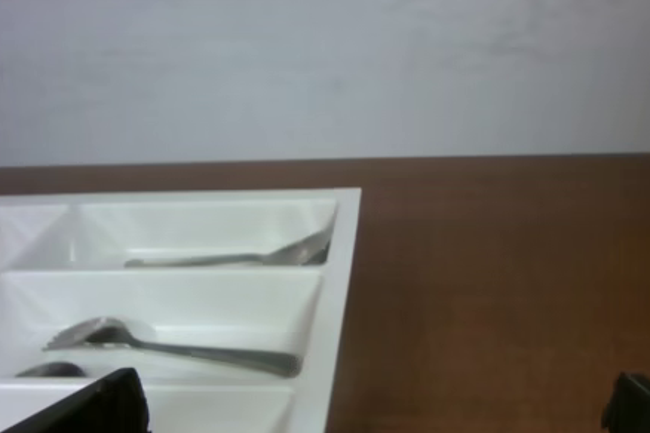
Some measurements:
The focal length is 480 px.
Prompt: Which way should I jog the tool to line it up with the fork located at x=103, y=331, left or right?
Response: Confirmed: left.

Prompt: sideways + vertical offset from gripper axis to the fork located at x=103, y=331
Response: It's 21.7cm left and 16.7cm down in the gripper's frame.

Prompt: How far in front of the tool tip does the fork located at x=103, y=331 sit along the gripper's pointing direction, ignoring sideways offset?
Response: Looks like 23.2cm.

